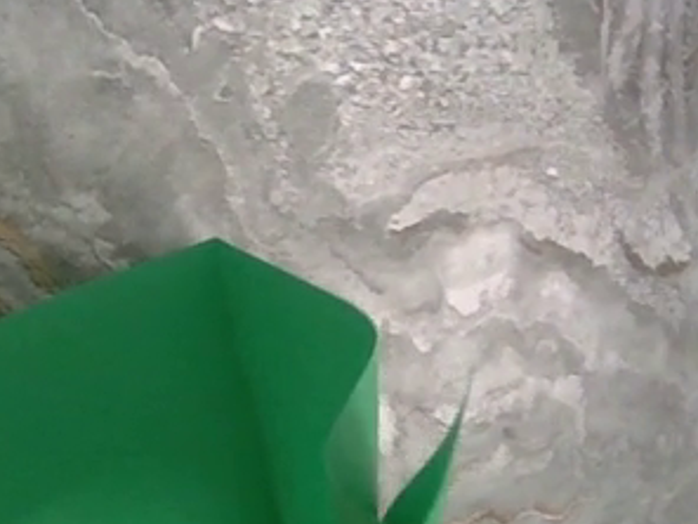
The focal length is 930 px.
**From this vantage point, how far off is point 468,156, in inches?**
6.6 in.

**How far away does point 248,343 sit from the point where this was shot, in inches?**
5.0 in.

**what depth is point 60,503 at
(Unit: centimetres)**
10.9 cm.

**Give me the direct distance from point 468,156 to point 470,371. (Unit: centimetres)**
3.9 cm.

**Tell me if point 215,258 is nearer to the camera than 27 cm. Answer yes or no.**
Yes.

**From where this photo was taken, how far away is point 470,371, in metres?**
0.171 m.

